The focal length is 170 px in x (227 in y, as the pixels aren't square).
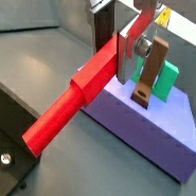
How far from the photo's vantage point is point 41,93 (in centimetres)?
30.3

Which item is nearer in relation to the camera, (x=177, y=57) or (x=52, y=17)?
(x=177, y=57)

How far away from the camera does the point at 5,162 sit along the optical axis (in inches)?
6.96

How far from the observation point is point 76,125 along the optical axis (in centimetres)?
27.9

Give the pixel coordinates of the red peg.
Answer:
(74, 98)

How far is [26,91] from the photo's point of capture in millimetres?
290

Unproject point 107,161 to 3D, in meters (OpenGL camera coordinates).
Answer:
(0.015, -0.072, -0.249)

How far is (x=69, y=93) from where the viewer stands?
12.2 cm

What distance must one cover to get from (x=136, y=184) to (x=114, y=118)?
3.48 inches

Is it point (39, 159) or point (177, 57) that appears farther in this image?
point (177, 57)

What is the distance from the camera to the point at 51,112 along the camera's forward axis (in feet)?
0.381

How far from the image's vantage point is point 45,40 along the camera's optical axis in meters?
0.476

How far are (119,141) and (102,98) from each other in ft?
0.214

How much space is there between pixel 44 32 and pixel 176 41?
41.2 cm

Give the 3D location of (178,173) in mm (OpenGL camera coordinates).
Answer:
(133, -93, -267)

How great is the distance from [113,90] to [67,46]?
0.915 feet

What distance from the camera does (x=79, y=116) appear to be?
0.297 meters

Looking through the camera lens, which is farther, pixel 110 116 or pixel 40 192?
pixel 110 116
